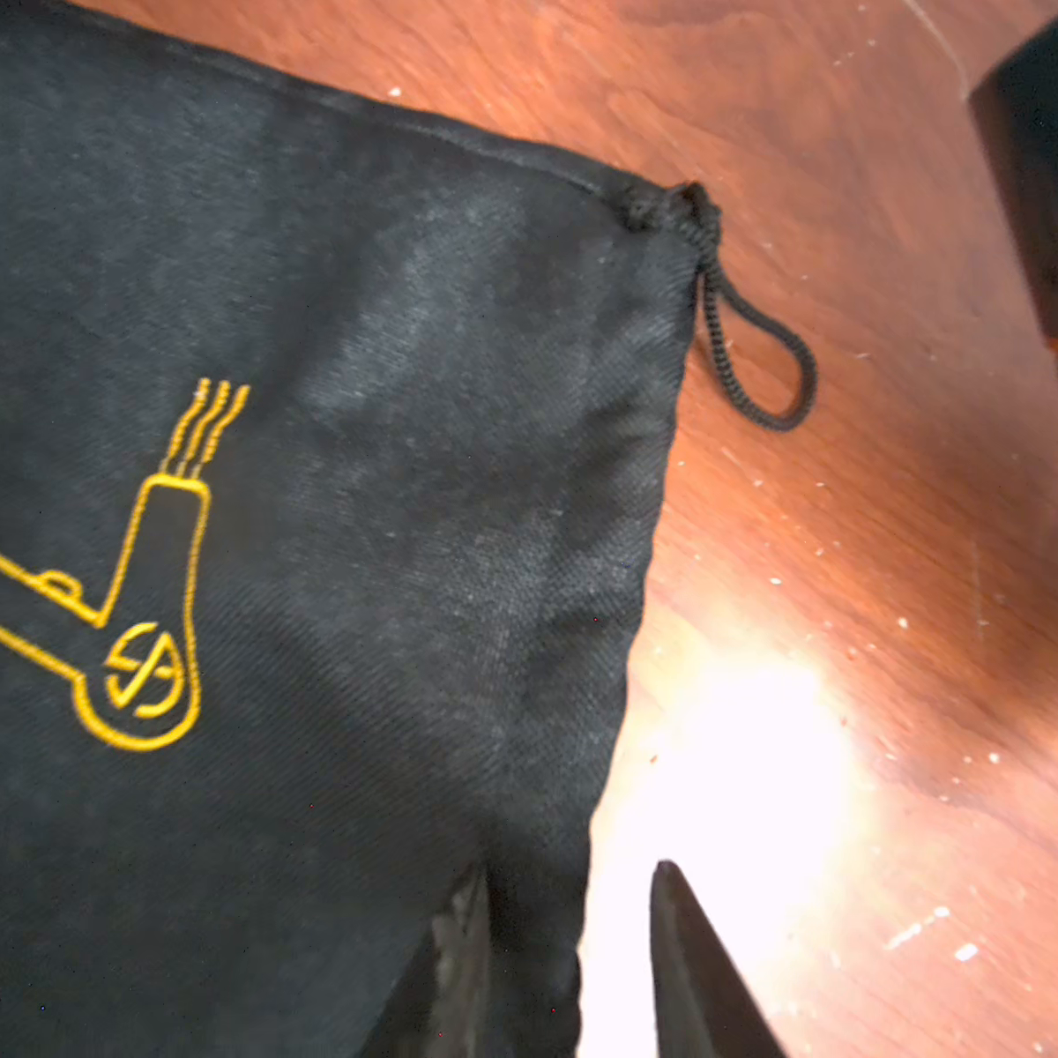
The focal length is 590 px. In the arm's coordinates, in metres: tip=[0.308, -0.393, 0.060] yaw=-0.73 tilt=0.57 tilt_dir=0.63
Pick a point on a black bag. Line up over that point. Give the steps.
Black bag: pixel (290, 459)
Where the gripper would land: (569, 863)
Gap right in the image ≈ -0.052 m
Gap up in the image ≈ 0.067 m
Image right, in the arm's axes = (cos(yaw), sin(yaw)) = (cos(-0.73), sin(-0.73)) = (0.745, -0.667)
Image up, in the arm's axes = (-sin(yaw), cos(yaw)) = (0.667, 0.745)
Move = gap right × image right + gap up × image up = -0.052 × (0.745, -0.667) + 0.067 × (0.667, 0.745) = (0.006, 0.085) m
New position = tip + move = (0.308, -0.393) + (0.006, 0.085) = (0.314, -0.308) m
Length of the move = √(0.006² + 0.085²) = 0.085 m
Lined up before moving (within 0.02 m)? 0.085 ≥ 0.02, so no
